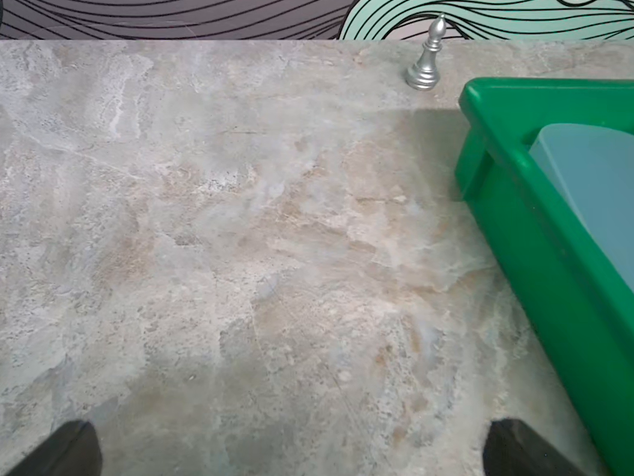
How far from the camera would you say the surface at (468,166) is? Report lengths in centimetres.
Somewhere near 26.4 cm.
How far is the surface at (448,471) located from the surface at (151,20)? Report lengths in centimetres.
Around 41.5 cm.
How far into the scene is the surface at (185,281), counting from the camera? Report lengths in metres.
Estimated at 0.211 m.
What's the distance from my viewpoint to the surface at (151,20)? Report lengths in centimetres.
Depth: 37.7 cm.
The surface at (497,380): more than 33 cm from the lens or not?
No
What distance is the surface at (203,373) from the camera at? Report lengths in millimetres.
About 185 mm from the camera.
